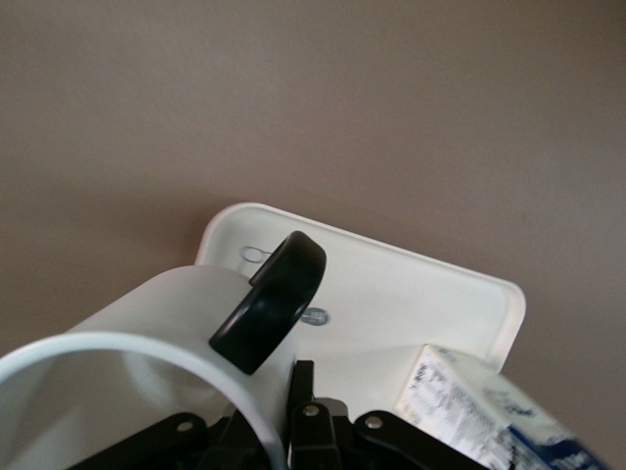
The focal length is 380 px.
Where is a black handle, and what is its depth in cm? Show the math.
Location: (269, 304)
Opposite edges: (227, 359), (317, 244)
Size in the image = √((317 - 227)² + (359 - 244)²) = 146 px
Real size ≈ 4.1 cm
Distance = focal length × real size / size in the image = 380 × 4.1 / 146 = 10.7 cm
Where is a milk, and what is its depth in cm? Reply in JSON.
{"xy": [479, 411], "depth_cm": 28.8}
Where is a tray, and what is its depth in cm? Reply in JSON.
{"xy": [391, 294], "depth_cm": 34.1}
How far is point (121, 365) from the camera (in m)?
0.171
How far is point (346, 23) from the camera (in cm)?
28.0
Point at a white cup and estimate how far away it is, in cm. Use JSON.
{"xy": [127, 361], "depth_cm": 17.6}
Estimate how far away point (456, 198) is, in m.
0.336
